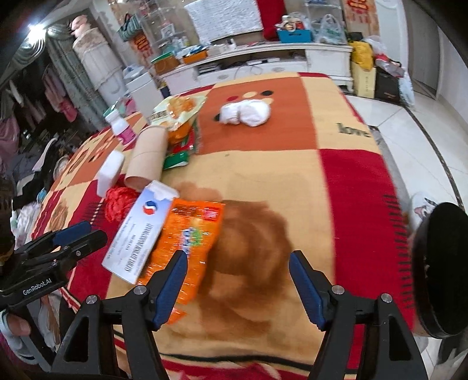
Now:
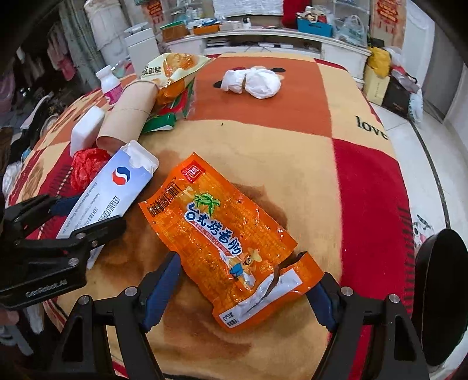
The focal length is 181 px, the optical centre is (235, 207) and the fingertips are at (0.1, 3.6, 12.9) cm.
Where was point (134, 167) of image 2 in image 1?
[158, 199]
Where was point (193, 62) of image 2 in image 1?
[193, 103]
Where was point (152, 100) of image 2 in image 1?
[165, 141]
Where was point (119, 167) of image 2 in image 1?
[148, 201]
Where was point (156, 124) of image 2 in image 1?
[173, 161]
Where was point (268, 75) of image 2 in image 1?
[257, 105]
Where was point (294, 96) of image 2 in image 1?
[282, 117]
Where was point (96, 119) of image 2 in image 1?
[119, 161]
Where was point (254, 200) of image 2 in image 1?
[259, 213]
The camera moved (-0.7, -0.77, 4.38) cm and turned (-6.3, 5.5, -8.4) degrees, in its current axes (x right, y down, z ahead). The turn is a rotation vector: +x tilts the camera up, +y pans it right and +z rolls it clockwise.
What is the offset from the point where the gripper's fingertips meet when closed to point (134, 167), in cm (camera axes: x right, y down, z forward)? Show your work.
Match in image 1: (158, 199)
Lens distortion: too large to triangulate
Depth ≈ 14.8 cm
Right of the camera ≈ -9.4 cm
Down from the camera ≈ -3.8 cm
From the fingertips = (right, down, depth) - fingertips = (-9.4, -3.8, 14.8) - (0.1, 3.6, 12.9) = (-9.5, -7.4, 1.9) cm
If I closed now, would that point be between the fingertips? no
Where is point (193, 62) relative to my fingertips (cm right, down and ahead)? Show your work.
Match in image 1: (193, 103)
Lens distortion: too large to triangulate
Depth ≈ 17.5 cm
Right of the camera ≈ -5.5 cm
Down from the camera ≈ -19.1 cm
From the fingertips = (right, down, depth) - fingertips = (-5.5, -19.1, 17.5) - (0.1, 3.6, 12.9) = (-5.6, -22.7, 4.6) cm
If I closed now, would that point be between the fingertips? no
